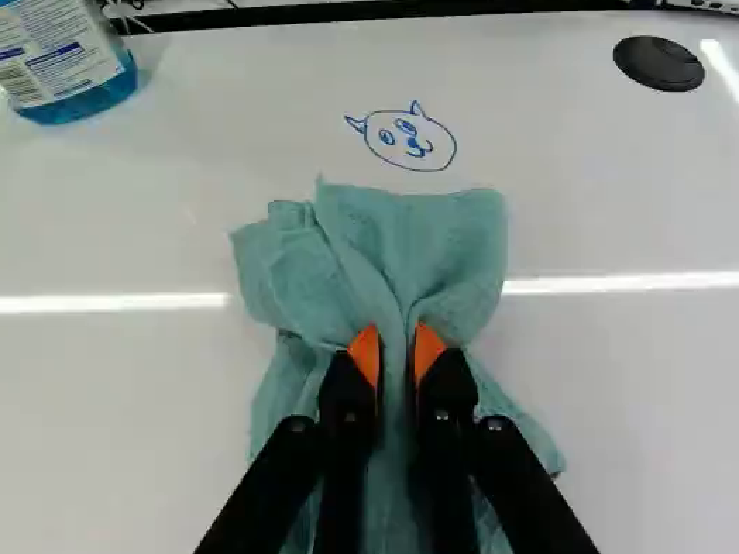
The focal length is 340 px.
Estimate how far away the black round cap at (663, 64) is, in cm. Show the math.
True size ≈ 9.1 cm
Edge pixels: (613, 48), (703, 78)
Size in pixels = sqrt((703 - 613)^2 + (78 - 48)^2) = 95 px
Depth = focal length * true size / size in pixels = 340 * 9.1 / 95 = 32.6 cm
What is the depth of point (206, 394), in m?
0.206
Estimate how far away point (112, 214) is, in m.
0.262
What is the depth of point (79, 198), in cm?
26.9
